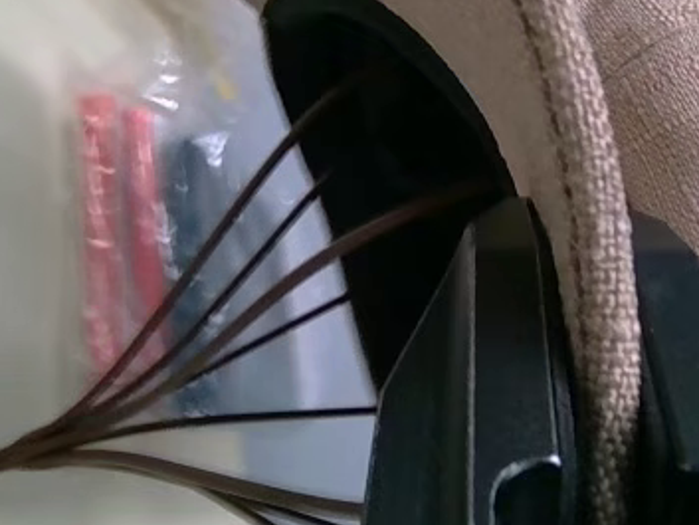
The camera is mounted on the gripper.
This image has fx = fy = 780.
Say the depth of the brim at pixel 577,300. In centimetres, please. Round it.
Around 7 centimetres
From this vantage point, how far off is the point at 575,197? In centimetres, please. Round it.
Around 7 centimetres
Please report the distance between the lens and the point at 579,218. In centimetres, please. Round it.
Around 7 centimetres
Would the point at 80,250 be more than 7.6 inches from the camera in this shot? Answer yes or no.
Yes
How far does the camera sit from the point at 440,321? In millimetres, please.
Around 68 millimetres
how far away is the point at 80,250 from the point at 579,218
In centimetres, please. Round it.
Around 37 centimetres
